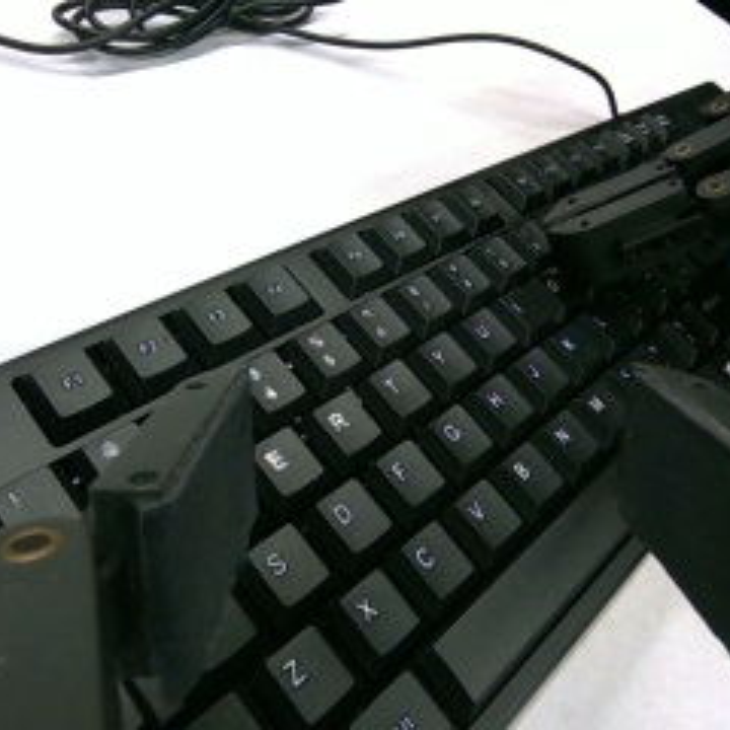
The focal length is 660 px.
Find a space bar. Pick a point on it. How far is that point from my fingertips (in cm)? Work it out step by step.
Where the fingertips would meet: at (442, 409), depth ≈ 11.4 cm
Space bar: at (488, 643), depth ≈ 14.4 cm
Forward = object depth − fingertip depth = 14.4 − 11.4 = 3.0 cm
Right of the fingertips ≈ 1.3 cm
Down from the fingertips ≈ 5.3 cm
Distance = √(forward² + right² + down²) = √(3.0² + 1.3² + 5.3²) = 6.2 cm
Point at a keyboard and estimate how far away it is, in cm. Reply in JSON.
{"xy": [436, 357], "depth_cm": 18.2}
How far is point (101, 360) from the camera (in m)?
0.155
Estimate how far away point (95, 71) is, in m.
0.242
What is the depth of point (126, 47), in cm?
24.6
